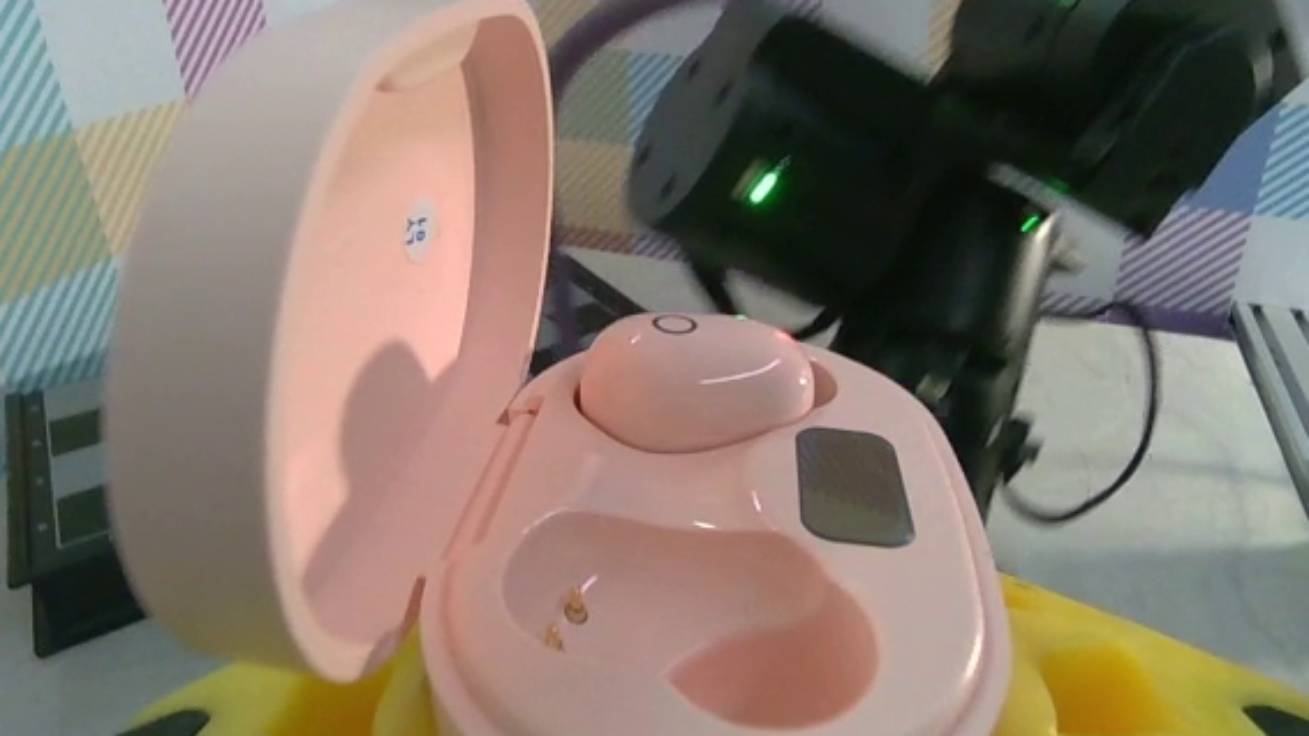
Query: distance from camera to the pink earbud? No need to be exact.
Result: Close to 8 cm.
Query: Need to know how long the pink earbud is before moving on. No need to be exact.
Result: About 2 cm.
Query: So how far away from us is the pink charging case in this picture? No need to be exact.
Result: The depth is 6 cm.
